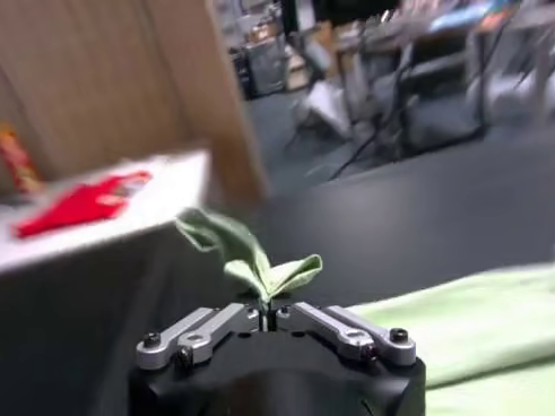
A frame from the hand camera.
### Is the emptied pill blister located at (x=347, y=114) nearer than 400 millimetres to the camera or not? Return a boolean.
No emptied pill blister in view, so I can't say.

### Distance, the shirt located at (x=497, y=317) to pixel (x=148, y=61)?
1272 millimetres or so.

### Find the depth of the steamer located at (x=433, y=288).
I can't find the steamer in this picture.

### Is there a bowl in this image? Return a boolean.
False

